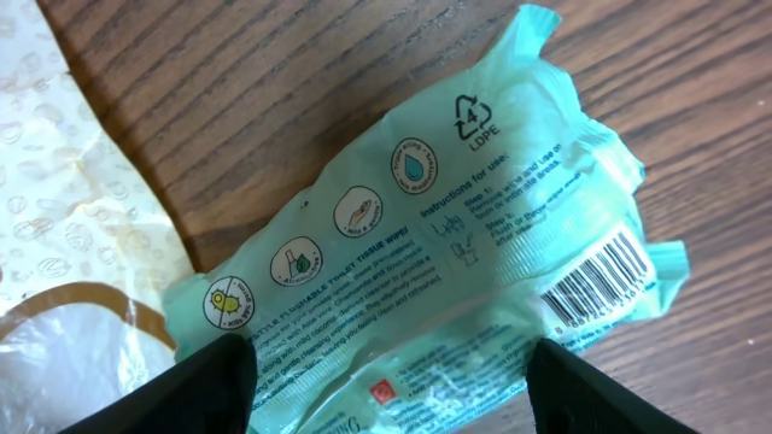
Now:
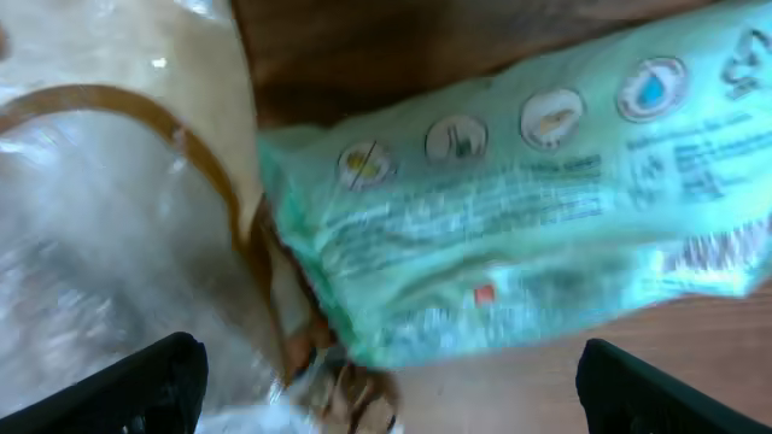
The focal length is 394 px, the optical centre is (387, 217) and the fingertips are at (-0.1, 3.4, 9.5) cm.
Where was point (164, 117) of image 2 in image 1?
[119, 298]
